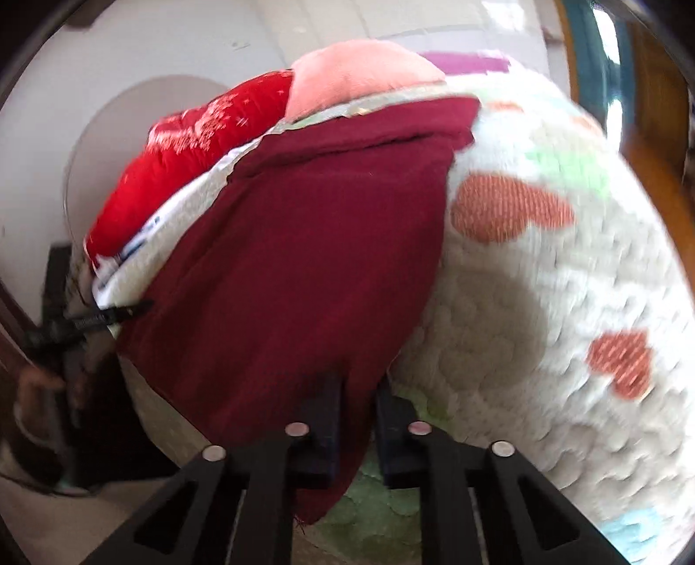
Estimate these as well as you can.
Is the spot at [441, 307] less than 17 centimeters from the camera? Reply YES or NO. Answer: YES
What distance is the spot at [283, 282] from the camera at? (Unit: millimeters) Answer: 164 millimeters
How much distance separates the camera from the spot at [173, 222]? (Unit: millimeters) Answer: 355 millimeters
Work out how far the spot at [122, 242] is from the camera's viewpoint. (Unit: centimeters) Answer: 54.1 centimeters
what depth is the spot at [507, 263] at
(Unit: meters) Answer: 0.131 meters
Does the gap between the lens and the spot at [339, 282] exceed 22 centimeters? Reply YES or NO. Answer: NO
